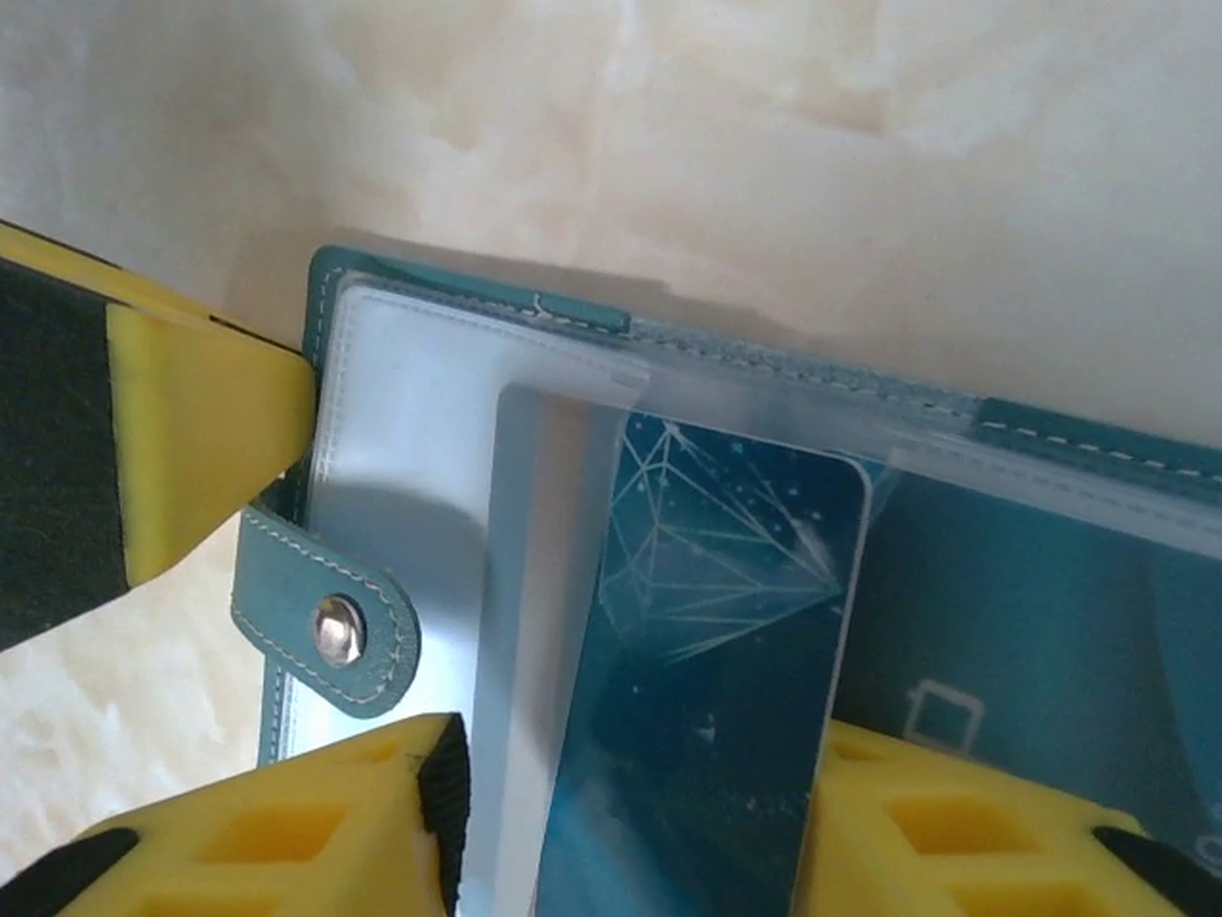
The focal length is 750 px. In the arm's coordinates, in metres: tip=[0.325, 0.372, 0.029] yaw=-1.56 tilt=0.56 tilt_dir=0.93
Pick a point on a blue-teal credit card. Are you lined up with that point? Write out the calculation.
Blue-teal credit card: pixel (715, 631)
Spot straight below the gripper: (616, 750)
Gap right in the picture ≈ 0.014 m
Gap up in the picture ≈ 0.019 m
Picture right, in the arm's axes = (cos(yaw), sin(yaw)) = (cos(-1.56), sin(-1.56)) = (0.011, -1.000)
Picture up, in the arm's axes = (-sin(yaw), cos(yaw)) = (1.000, 0.011)
Move = gap right × picture right + gap up × picture up = 0.014 × (0.011, -1.000) + 0.019 × (1.000, 0.011) = (0.019, -0.014) m
Target = tip + move = (0.325, 0.372) + (0.019, -0.014) = (0.344, 0.358) m
Length of the move = √(0.019² + (-0.014)²) = 0.024 m
Lined up (within 0.02 m)? 0.024 ≥ 0.02, so no
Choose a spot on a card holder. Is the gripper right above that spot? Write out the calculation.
Card holder: pixel (1037, 631)
Spot straight below the gripper: (616, 750)
Gap right in the picture ≈ 0.045 m
Gap up in the picture ≈ 0.019 m
Picture right, in the arm's axes = (cos(yaw), sin(yaw)) = (cos(-1.56), sin(-1.56)) = (0.011, -1.000)
Picture up, in the arm's axes = (-sin(yaw), cos(yaw)) = (1.000, 0.011)
Move = gap right × picture right + gap up × picture up = 0.045 × (0.011, -1.000) + 0.019 × (1.000, 0.011) = (0.019, -0.045) m
Target = tip + move = (0.325, 0.372) + (0.019, -0.045) = (0.344, 0.327) m
Length of the move = √(0.019² + (-0.045)²) = 0.049 m
Lined up (within 0.02 m)? 0.049 ≥ 0.02, so no
